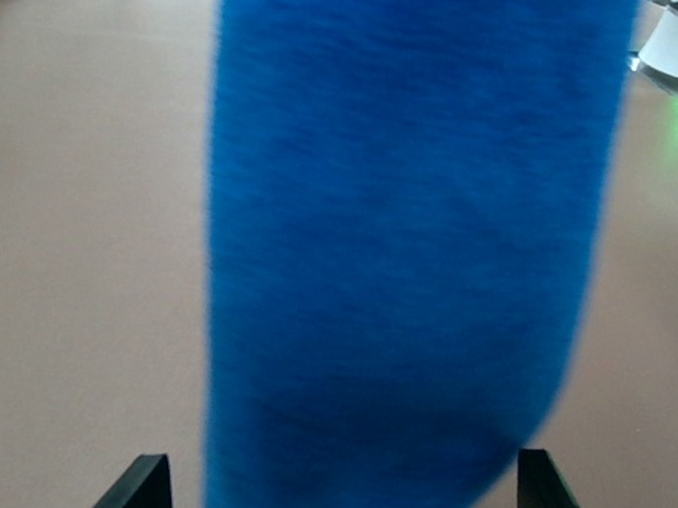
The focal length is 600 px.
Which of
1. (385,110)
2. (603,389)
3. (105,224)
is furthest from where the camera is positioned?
(105,224)

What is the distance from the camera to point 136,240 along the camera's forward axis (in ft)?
1.394

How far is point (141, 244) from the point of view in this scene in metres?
0.421

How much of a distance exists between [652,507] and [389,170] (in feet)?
0.872

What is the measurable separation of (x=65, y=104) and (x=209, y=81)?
0.484ft

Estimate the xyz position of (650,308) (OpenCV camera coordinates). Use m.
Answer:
(0.224, 0.039, 0.413)

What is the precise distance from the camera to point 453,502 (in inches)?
5.99

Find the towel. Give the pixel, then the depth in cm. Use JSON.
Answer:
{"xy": [411, 216], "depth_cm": 12.1}

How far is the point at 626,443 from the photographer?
318 mm

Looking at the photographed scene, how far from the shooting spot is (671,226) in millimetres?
506

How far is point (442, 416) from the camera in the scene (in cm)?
14.1

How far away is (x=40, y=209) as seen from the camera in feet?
1.456

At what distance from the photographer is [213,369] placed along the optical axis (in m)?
0.140

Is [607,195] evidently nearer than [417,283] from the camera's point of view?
No

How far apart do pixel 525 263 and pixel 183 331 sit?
0.270m

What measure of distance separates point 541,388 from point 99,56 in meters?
0.687

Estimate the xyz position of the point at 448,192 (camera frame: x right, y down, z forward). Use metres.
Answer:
(0.022, -0.013, 0.120)

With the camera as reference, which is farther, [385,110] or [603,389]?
[603,389]
